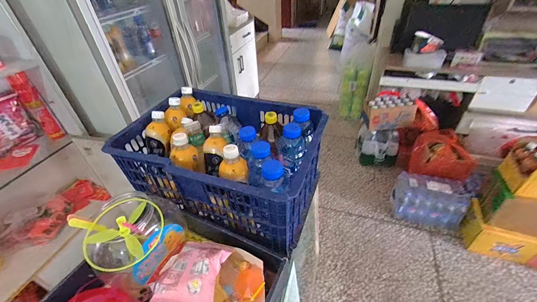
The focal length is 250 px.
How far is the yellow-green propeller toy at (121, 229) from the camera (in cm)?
44.6
